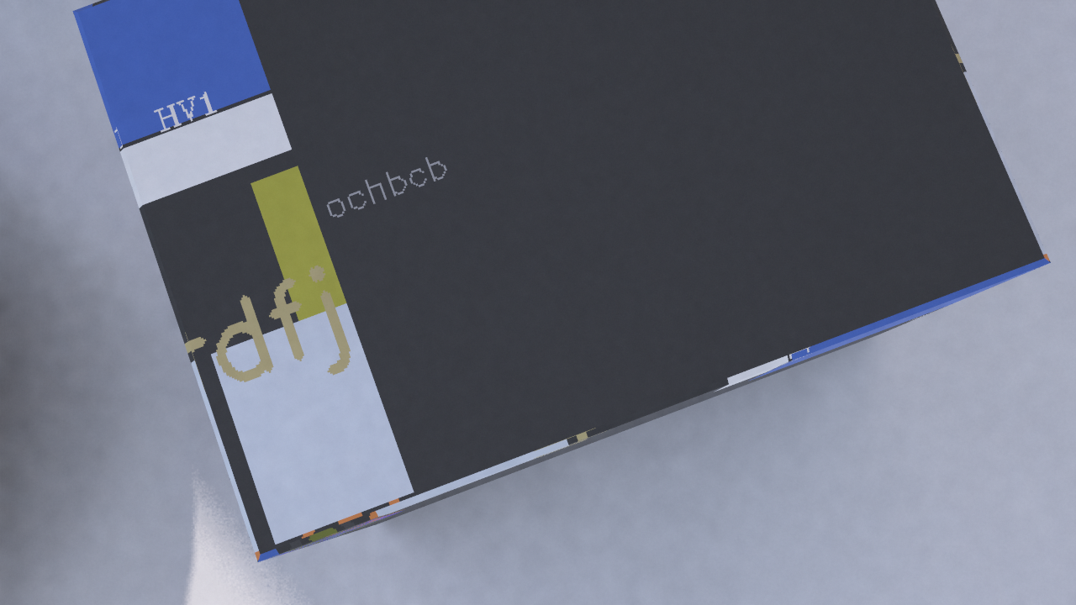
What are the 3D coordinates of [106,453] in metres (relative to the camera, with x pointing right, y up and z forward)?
(-0.088, -0.031, 0.249)

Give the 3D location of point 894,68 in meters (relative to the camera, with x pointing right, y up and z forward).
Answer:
(0.046, 0.030, 0.159)

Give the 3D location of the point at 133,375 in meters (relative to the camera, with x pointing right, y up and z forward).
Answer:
(-0.083, -0.015, 0.251)

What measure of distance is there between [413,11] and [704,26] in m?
0.038

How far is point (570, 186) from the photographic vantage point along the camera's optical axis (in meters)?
0.158

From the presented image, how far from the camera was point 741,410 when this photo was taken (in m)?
0.246

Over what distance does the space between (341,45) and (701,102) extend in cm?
4.8

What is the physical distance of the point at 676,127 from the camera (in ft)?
0.520

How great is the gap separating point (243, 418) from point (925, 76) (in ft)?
0.322

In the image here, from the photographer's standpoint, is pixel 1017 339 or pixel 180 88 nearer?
pixel 180 88

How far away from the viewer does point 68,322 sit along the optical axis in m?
0.253

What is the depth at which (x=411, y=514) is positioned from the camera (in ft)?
0.806

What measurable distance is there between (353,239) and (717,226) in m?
0.047

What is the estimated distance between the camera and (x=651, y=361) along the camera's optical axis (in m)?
0.155

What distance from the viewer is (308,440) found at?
0.508 feet

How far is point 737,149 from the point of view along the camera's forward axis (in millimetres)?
158

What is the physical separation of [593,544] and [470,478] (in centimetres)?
9.5

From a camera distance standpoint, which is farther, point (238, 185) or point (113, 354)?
point (113, 354)

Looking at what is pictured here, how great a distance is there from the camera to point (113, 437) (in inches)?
9.82

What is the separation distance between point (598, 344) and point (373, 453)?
0.032 m
